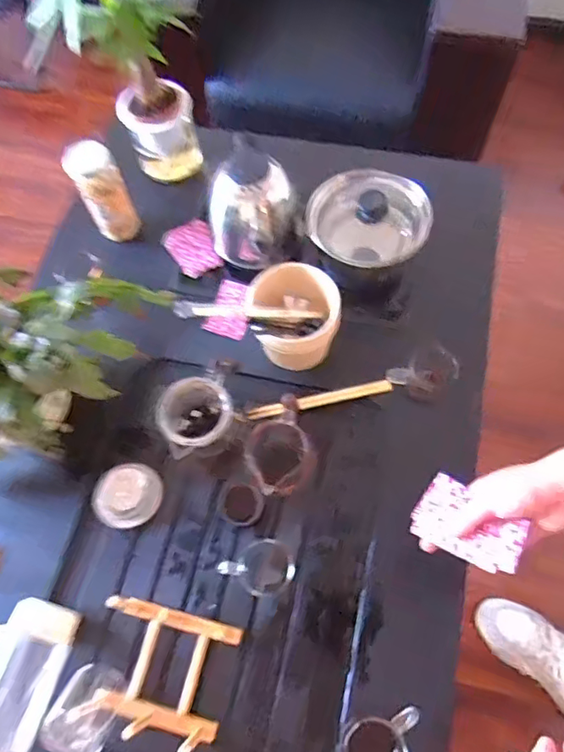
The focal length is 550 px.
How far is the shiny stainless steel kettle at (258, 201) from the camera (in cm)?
79.1
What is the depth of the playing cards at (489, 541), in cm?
55.1
